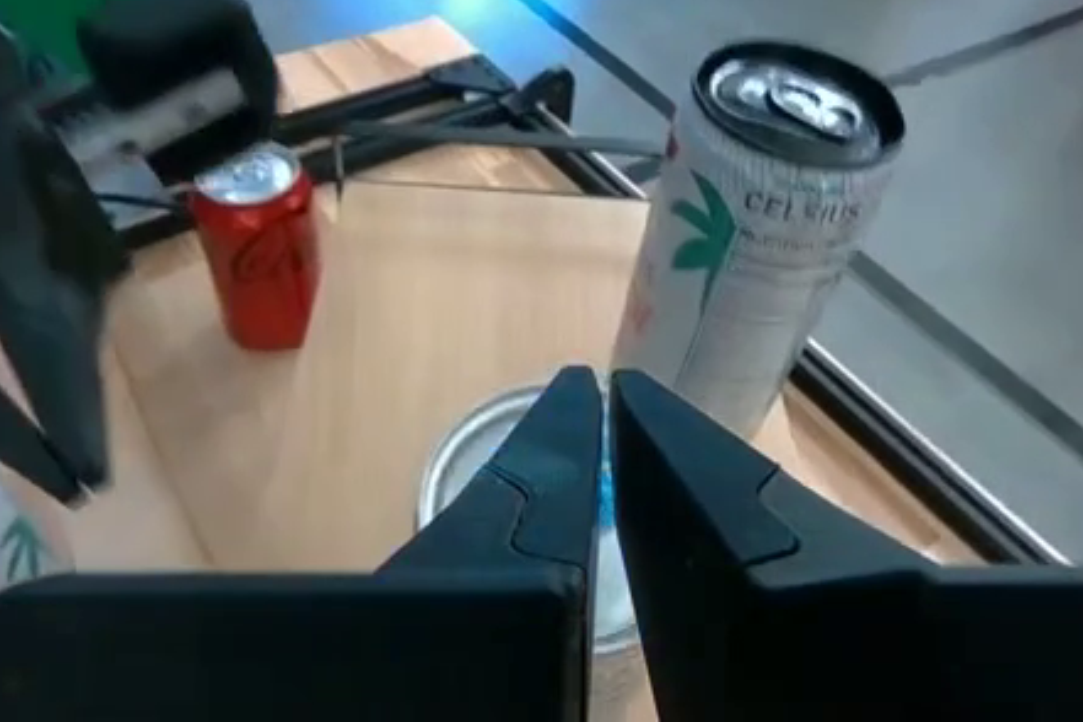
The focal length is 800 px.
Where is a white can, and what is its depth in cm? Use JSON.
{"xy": [774, 234], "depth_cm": 19.1}
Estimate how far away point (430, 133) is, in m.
0.63
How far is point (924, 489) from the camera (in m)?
0.46
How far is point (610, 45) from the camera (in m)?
2.36
